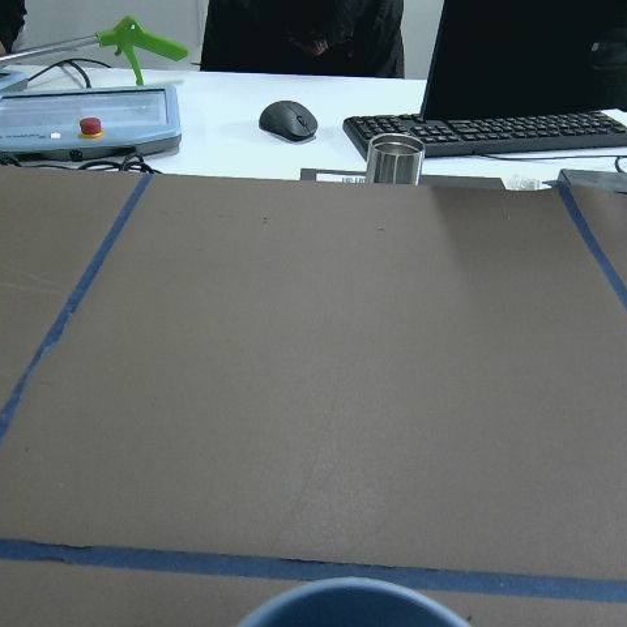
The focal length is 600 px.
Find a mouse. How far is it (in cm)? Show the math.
Position in the image: (285, 118)
Edge pixels: (264, 110), (315, 130)
Size in pixels = sqrt((315 - 264)^2 + (130 - 110)^2) = 55 px
Physical size: about 8.9 cm
Depth = focal length * physical size / size in pixels = 600 * 8.9 / 55 = 97.1 cm
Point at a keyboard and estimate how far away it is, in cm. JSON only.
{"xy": [566, 131], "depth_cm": 91.9}
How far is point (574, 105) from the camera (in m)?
0.65
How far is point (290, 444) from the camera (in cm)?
32.8
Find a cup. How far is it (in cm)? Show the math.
Position in the image: (395, 153)
Edge pixels: (367, 157), (421, 160)
Size in pixels = sqrt((421 - 367)^2 + (160 - 157)^2) = 54 px
Physical size: about 5.5 cm
Depth = focal length * physical size / size in pixels = 600 * 5.5 / 54 = 61.1 cm
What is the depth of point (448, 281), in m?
0.46
